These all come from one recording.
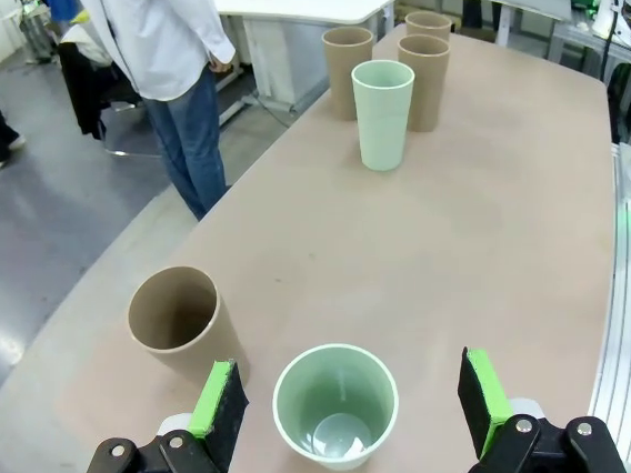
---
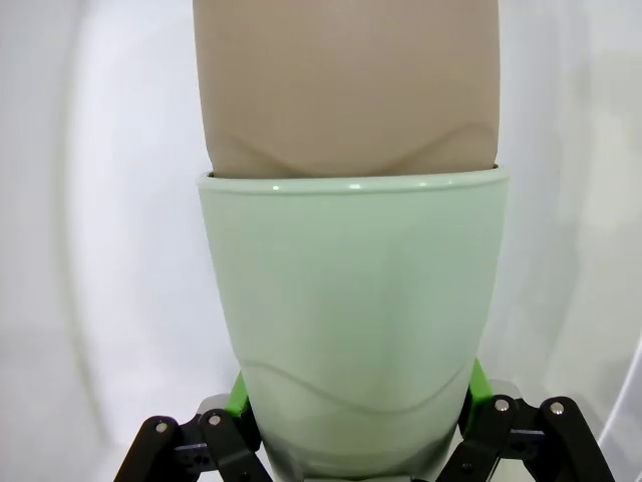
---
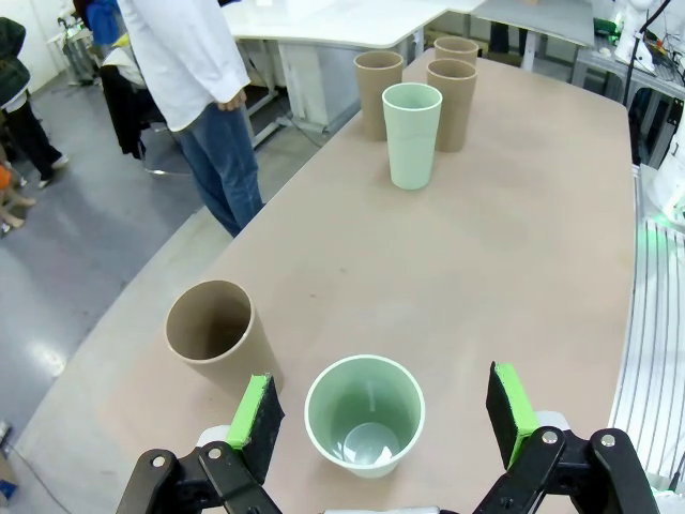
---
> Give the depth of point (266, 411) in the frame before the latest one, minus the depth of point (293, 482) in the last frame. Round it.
-0.3 meters
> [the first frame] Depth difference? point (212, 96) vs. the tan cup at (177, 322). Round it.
0.9 meters
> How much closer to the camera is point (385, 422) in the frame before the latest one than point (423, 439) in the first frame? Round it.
0.3 meters
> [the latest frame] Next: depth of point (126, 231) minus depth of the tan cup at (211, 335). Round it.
1.6 meters
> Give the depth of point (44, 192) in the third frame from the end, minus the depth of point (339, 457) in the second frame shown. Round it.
2.0 meters
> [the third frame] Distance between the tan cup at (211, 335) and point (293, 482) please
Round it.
0.2 meters
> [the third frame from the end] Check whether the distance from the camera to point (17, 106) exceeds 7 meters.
nope
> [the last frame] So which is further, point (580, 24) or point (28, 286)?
point (28, 286)
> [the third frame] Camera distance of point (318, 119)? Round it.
2.2 meters
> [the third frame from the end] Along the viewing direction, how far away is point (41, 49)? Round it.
3.5 meters
